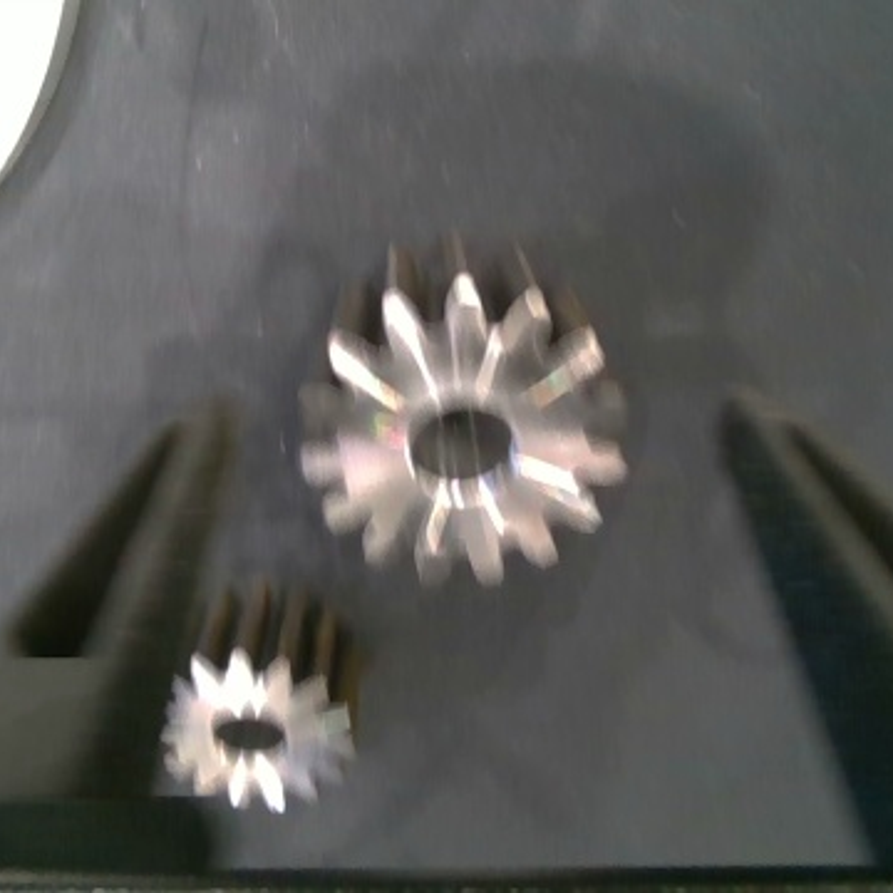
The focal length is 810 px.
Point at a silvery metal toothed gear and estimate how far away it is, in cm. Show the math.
Position in the image: (465, 417)
Endpoints: (303, 405), (618, 417)
Size in the image = sqrt((618 - 303)**2 + (417 - 405)**2) = 315 px
Physical size ~ 4.5 cm
Distance from the camera = focal length * physical size / size in the image = 810 * 4.5 / 315 = 11.6 cm
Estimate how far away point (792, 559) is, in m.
0.098
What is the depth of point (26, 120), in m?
0.124
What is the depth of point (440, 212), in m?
0.133
